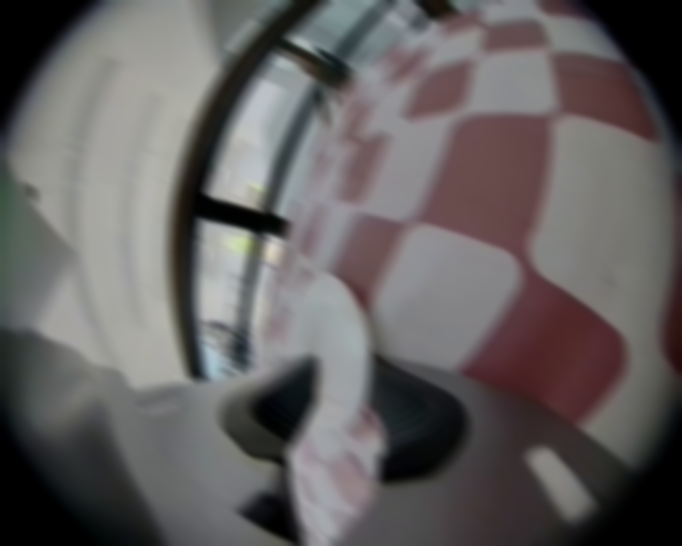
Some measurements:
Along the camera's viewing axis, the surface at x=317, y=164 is 10.5 inches out.
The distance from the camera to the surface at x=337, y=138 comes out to 8.6 inches.
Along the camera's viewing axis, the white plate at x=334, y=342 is 4.9 inches out.
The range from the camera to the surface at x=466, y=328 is 2.5 inches.
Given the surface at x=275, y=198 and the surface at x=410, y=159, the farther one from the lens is the surface at x=275, y=198.
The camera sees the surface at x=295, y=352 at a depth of 6.5 inches.
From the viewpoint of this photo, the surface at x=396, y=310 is 3.9 inches away.
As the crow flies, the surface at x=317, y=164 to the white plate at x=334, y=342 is 11.8 inches.
